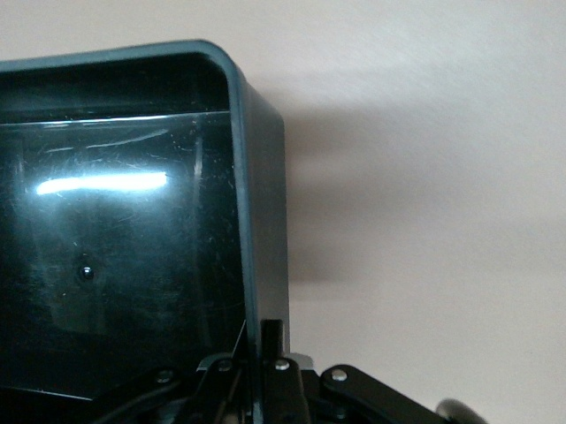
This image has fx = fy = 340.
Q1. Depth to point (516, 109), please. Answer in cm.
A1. 20.5 cm.

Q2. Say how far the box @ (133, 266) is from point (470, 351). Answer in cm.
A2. 26.4 cm.

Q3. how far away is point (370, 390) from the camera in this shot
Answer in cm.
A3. 10.1 cm.

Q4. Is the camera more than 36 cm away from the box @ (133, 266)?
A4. No.

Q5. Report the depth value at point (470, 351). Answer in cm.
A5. 25.8 cm.

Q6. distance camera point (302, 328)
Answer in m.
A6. 0.277 m.

